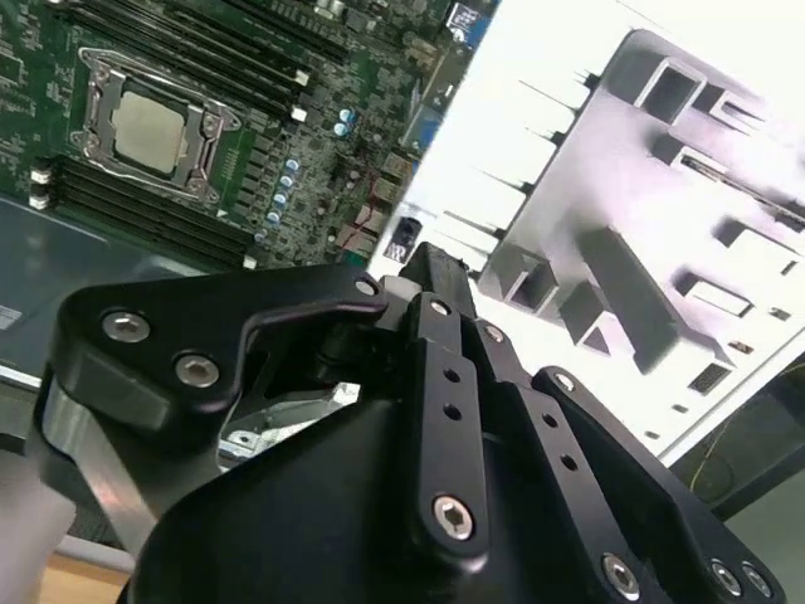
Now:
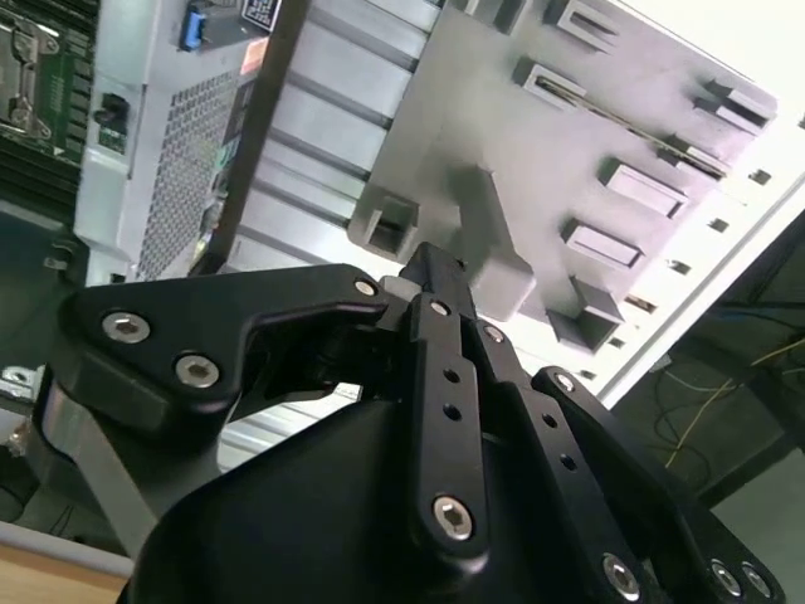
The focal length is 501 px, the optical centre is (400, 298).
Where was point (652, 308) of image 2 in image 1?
[749, 350]
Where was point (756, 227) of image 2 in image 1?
out of view
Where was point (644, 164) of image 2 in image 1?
[765, 227]
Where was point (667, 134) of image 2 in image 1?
[788, 200]
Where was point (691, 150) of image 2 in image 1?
out of view
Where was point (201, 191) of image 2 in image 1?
hidden
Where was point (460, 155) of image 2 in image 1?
[593, 218]
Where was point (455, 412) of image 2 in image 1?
on the gripper
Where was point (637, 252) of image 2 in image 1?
[748, 304]
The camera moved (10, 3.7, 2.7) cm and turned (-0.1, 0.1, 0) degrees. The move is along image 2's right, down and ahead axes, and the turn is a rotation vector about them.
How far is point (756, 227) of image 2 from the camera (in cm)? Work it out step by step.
In image 1: out of view, so can't triangulate
Estimated depth ≈ 36.3 cm
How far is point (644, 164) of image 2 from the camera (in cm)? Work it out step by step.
In image 1: (765, 227)
Lens distortion: small
With the camera's turn undone = (765, 227) rotated by (0.1, -0.1, 0) degrees = (764, 226)
Disparity in x = 764 − 644 = 120 px
Pixels from centre = 764 − 400 = 364 px
Depth = (focal length × move right − pixels from centre × move ahead) / disparity = (501 × 10 − 364 × 2.7) / 120 = (5010 − 982.8) / 120 = 4027.2 / 120 = 33.6 cm
